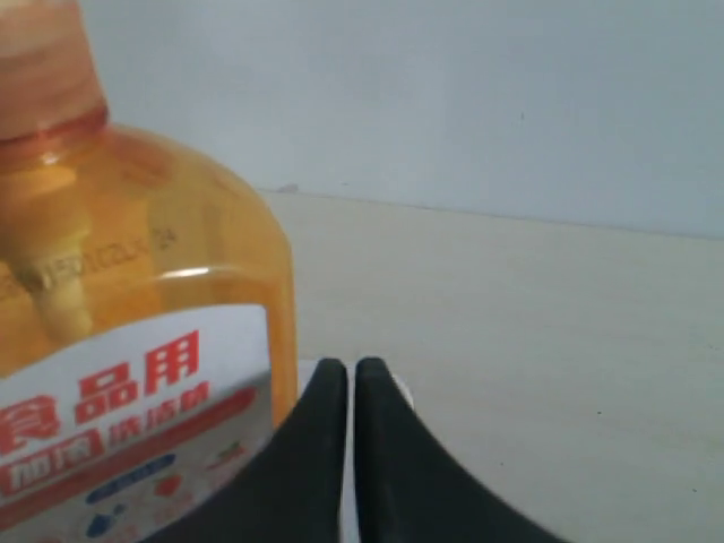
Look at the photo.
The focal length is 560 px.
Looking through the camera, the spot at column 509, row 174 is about 20.2 inches away.
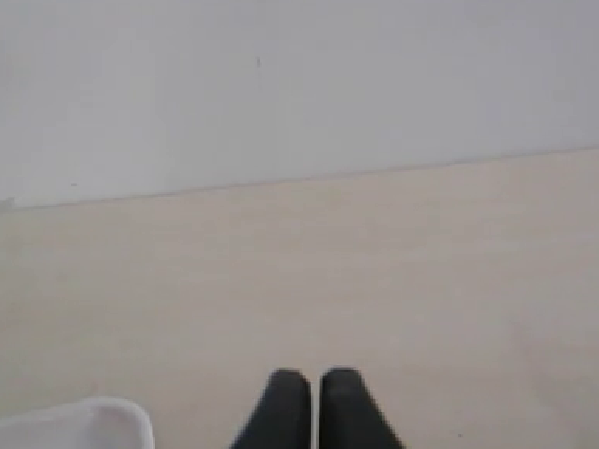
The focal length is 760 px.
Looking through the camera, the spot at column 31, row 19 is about 20.5 inches away.
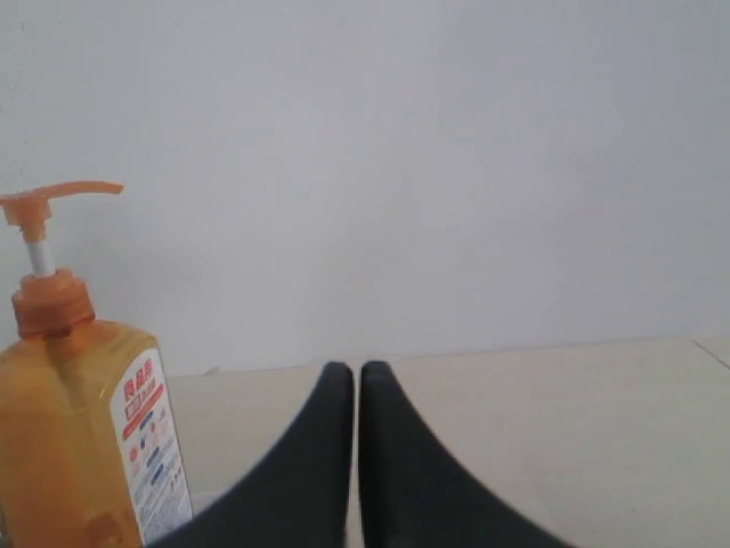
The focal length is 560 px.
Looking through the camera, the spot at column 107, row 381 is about 11.1 inches away.
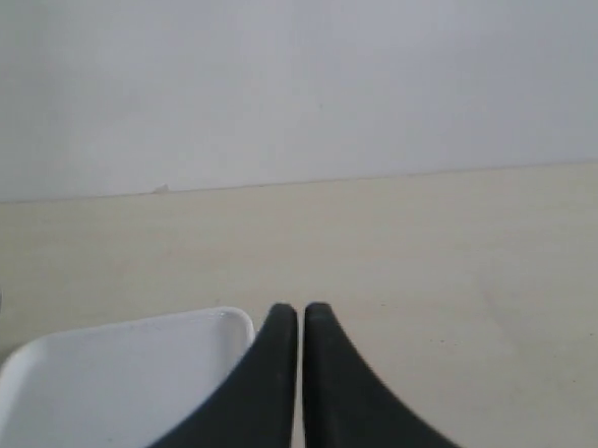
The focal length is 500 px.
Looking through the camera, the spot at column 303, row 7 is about 19.9 inches away.
